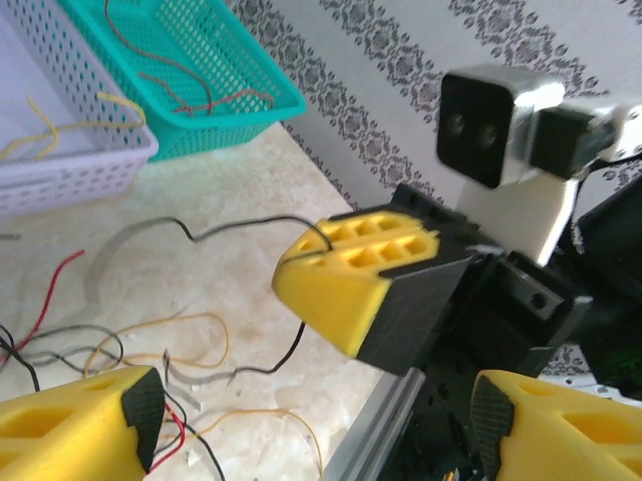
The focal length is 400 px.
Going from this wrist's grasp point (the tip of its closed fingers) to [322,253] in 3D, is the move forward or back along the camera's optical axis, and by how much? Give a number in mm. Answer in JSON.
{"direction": "forward", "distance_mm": 53}

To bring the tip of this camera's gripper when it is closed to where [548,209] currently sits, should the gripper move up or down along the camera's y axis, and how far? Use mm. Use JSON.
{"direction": "up", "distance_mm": 48}

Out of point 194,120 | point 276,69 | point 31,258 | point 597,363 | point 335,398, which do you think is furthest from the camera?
point 276,69

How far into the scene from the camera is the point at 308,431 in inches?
15.75

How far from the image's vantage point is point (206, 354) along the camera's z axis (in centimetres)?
38.1

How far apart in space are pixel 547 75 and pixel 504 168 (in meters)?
0.04

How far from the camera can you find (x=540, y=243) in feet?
0.52

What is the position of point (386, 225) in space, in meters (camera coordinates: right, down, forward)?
(0.031, -0.008, 0.168)

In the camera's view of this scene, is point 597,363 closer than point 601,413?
No

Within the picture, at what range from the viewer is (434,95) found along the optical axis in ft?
2.07

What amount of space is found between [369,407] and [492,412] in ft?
1.37

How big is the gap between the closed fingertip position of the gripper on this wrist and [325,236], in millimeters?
69

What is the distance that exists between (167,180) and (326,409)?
32.2 cm

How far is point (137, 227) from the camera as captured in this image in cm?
41.4

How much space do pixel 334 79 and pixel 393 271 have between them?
0.65m

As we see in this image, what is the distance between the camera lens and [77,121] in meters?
0.43

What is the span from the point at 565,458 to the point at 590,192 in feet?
2.06

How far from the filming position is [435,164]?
0.67 metres

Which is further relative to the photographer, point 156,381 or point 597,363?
point 597,363

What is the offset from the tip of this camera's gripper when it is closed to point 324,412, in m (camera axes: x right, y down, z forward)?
(0.010, 0.147, 0.330)

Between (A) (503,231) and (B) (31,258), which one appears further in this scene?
(B) (31,258)

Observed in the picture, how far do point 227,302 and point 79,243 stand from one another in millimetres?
154

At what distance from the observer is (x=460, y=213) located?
0.19m

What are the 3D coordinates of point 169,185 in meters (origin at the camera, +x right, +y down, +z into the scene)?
(-0.174, -0.069, 0.471)

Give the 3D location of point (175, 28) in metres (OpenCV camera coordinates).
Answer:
(-0.223, -0.346, 0.627)

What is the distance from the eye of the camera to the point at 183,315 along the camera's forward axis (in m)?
0.39

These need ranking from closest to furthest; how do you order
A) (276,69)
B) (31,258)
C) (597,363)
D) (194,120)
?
(597,363)
(31,258)
(194,120)
(276,69)
